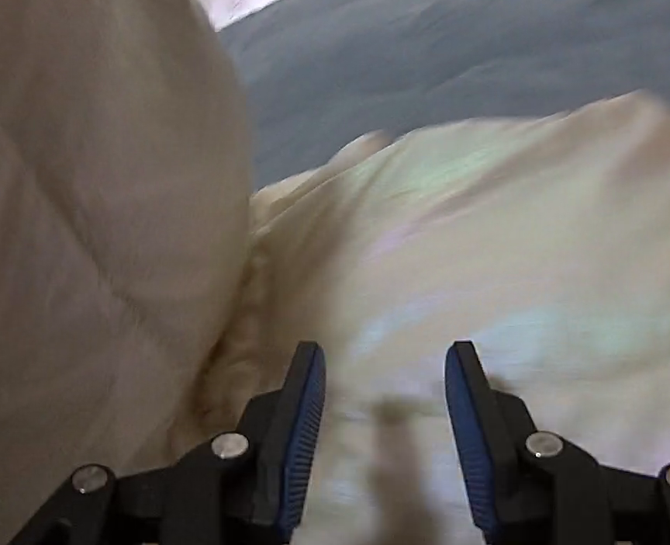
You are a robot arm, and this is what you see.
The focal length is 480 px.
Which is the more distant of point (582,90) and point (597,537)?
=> point (582,90)
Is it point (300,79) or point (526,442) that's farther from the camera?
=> point (300,79)
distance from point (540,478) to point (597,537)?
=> around 0.017 m
